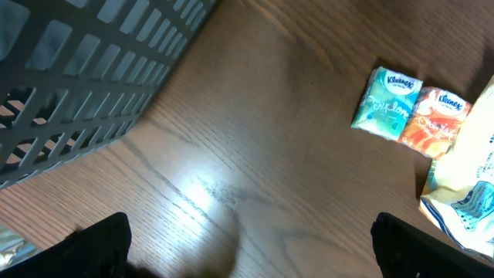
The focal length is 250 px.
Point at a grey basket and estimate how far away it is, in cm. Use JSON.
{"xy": [91, 51], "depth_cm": 15.1}
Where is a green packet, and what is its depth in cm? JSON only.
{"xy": [394, 89], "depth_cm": 28.1}
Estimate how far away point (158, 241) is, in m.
0.346
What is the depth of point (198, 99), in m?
0.322
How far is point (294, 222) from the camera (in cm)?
33.6
